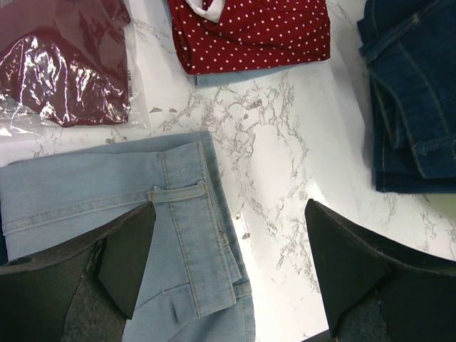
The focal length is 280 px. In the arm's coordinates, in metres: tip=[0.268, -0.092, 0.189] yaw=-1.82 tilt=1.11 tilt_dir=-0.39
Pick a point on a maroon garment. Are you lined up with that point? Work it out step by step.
Maroon garment: pixel (64, 53)
Going straight down, the gripper lands at: (192, 219)
Gap right in the picture: about -0.132 m
Gap up in the picture: about 0.159 m
Picture right, in the arm's axes = (cos(yaw), sin(yaw)) = (cos(-1.82), sin(-1.82)) = (-0.247, -0.969)
Picture up, in the arm's axes = (-sin(yaw), cos(yaw)) = (0.969, -0.247)
Move = gap right * picture right + gap up * picture up = -0.132 * (-0.247, -0.969) + 0.159 * (0.969, -0.247) = (0.187, 0.089) m
Goal = tip + move = (0.268, -0.092) + (0.187, 0.089) = (0.455, -0.003) m
Length of the move = sqrt(0.187^2 + 0.089^2) = 0.207 m
Lined up (within 0.02 m)? 0.207 >= 0.02, so no
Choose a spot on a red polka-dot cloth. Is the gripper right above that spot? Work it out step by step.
Red polka-dot cloth: pixel (257, 33)
Going straight down, the gripper lands at: (192, 219)
Gap right in the picture: about 0.068 m
Gap up in the picture: about 0.214 m
Picture right, in the arm's axes = (cos(yaw), sin(yaw)) = (cos(-1.82), sin(-1.82)) = (-0.247, -0.969)
Picture up, in the arm's axes = (-sin(yaw), cos(yaw)) = (0.969, -0.247)
Move = gap right * picture right + gap up * picture up = 0.068 * (-0.247, -0.969) + 0.214 * (0.969, -0.247) = (0.191, -0.119) m
Goal = tip + move = (0.268, -0.092) + (0.191, -0.119) = (0.459, -0.211) m
Length of the move = sqrt(0.191^2 + (-0.119)^2) = 0.225 m
Lined up (within 0.02 m)? 0.225 >= 0.02, so no
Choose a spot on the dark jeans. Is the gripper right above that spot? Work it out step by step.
Dark jeans: pixel (407, 50)
Going straight down, the gripper lands at: (192, 219)
Gap right in the picture: about 0.251 m
Gap up in the picture: about 0.202 m
Picture right, in the arm's axes = (cos(yaw), sin(yaw)) = (cos(-1.82), sin(-1.82)) = (-0.247, -0.969)
Picture up, in the arm's axes = (-sin(yaw), cos(yaw)) = (0.969, -0.247)
Move = gap right * picture right + gap up * picture up = 0.251 * (-0.247, -0.969) + 0.202 * (0.969, -0.247) = (0.134, -0.293) m
Goal = tip + move = (0.268, -0.092) + (0.134, -0.293) = (0.402, -0.385) m
Length of the move = sqrt(0.134^2 + (-0.293)^2) = 0.322 m
Lined up (within 0.02 m)? 0.322 >= 0.02, so no
